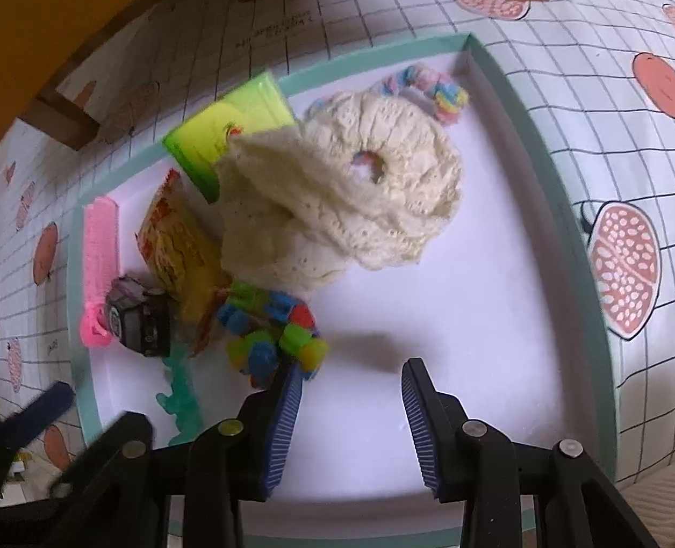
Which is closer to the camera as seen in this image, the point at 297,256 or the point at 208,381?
the point at 297,256

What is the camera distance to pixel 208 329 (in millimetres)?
183

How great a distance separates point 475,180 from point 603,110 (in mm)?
121

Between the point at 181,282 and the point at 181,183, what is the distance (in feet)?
0.247

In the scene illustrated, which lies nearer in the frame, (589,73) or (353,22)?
(589,73)

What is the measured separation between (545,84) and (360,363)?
0.214 meters

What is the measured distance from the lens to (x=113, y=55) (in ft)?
1.015

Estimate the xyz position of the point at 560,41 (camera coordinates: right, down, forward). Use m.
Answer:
(0.167, -0.178, 0.160)

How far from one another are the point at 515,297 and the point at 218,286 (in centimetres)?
15.7

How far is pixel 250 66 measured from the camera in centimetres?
22.2

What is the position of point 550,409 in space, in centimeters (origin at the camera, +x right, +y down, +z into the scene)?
(11.0, 7.0, 13.5)

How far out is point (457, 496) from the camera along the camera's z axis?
0.195 ft

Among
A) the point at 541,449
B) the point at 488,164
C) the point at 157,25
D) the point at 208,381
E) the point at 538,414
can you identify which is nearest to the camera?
the point at 541,449

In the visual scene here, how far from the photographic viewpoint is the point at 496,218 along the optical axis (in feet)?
0.507

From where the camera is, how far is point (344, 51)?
20.1cm

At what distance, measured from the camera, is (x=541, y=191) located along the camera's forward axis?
0.151 m

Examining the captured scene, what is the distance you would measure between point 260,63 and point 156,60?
162 mm

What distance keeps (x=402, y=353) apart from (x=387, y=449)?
5.3 cm

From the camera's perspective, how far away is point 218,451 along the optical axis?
0.217 ft

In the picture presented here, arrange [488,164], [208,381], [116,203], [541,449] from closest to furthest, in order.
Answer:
[541,449]
[488,164]
[208,381]
[116,203]

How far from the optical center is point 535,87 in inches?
6.37

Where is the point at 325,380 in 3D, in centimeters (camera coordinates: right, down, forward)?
(-0.6, 5.6, 16.7)

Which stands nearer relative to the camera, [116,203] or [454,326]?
[454,326]
